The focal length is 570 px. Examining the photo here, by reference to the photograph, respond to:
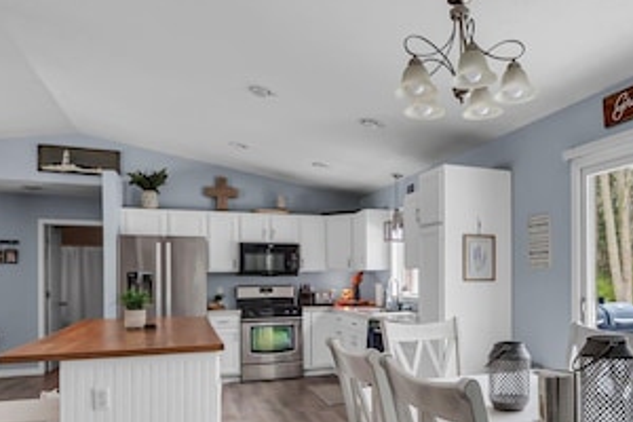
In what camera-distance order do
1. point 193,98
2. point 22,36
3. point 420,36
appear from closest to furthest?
point 420,36, point 22,36, point 193,98

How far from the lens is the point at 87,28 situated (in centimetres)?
414

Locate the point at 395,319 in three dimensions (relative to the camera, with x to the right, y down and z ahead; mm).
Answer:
(790, 1068, 5429)

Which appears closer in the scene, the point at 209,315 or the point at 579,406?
the point at 579,406

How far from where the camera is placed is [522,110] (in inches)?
153

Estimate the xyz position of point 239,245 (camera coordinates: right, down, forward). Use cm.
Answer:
(-87, 47, 733)

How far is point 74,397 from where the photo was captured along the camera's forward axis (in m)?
2.95

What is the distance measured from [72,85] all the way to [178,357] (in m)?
3.17

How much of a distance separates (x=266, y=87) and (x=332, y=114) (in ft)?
1.88

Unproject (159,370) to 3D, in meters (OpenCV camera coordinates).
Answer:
(-0.77, 0.83, 3.05)

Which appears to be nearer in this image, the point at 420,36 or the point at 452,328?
the point at 452,328

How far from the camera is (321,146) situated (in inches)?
232

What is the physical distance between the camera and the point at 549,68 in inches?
123

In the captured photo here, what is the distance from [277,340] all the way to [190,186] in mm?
2276

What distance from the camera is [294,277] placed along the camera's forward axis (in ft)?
25.3

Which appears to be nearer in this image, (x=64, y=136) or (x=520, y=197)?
(x=520, y=197)

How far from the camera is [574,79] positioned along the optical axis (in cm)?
321

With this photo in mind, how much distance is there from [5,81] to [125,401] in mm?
3396

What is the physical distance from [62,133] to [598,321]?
6152 millimetres

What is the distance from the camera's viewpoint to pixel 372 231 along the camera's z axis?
6.86 meters

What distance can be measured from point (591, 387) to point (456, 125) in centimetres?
330

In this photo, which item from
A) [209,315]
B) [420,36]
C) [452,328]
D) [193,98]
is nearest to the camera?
[452,328]

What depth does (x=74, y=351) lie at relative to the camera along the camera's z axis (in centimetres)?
293
